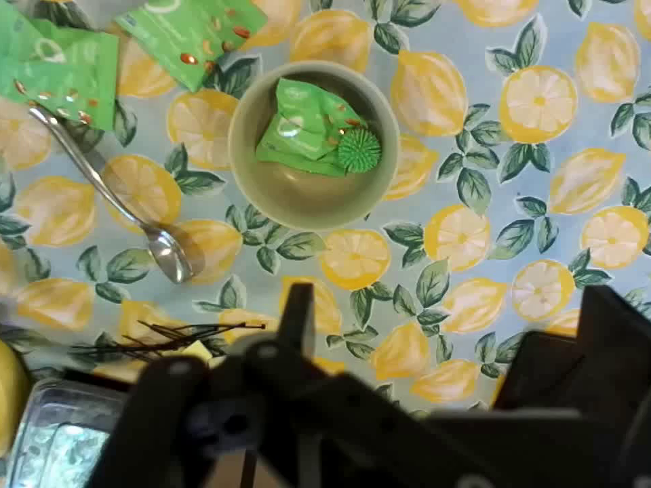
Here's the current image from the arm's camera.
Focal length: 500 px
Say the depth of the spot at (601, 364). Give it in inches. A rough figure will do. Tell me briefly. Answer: In this image, the depth of the spot at (601, 364) is roughly 6in.
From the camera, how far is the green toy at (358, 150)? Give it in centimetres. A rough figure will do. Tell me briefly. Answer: From the viewpoint of this photo, the green toy at (358, 150) is 44cm away.
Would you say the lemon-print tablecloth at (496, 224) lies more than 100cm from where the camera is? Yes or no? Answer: no
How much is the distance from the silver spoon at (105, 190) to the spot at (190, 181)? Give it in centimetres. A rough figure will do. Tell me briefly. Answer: Straight-line distance, the silver spoon at (105, 190) to the spot at (190, 181): 8cm.
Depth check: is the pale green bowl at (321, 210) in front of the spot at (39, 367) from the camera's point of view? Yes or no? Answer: yes
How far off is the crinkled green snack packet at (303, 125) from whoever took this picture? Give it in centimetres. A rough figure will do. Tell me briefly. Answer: The camera sees the crinkled green snack packet at (303, 125) at a depth of 44cm.
